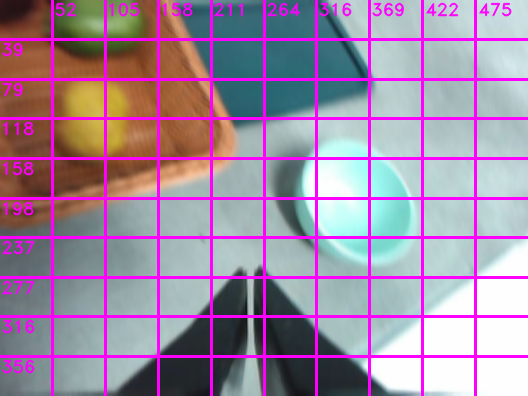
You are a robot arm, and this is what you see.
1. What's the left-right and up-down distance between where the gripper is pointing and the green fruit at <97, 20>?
5.1 in to the left, then 3.2 in up
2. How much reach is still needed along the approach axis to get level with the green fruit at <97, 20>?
10.2 in
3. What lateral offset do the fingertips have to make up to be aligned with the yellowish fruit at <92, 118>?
4.7 in to the left
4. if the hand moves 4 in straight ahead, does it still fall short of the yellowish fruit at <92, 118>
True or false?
true
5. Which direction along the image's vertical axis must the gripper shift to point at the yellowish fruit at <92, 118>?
up
